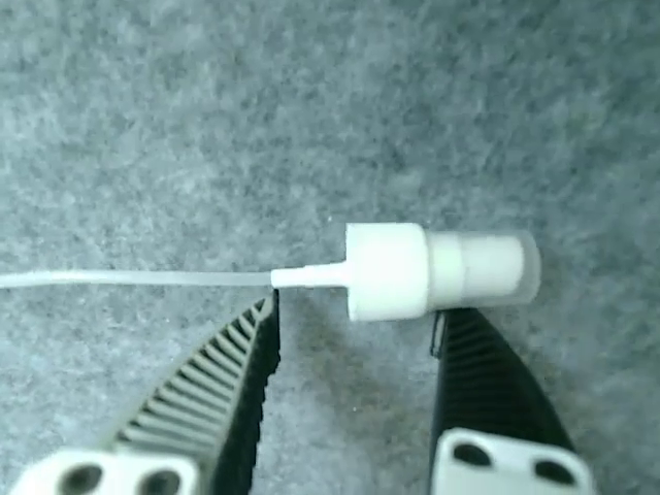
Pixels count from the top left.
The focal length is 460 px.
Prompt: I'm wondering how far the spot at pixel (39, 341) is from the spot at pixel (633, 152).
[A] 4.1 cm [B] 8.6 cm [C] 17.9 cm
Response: [C]

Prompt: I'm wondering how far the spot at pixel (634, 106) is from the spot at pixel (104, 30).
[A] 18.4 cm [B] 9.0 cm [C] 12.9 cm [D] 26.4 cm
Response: [C]

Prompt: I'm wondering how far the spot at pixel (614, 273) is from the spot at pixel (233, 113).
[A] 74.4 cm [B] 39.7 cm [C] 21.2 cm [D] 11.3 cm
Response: [D]

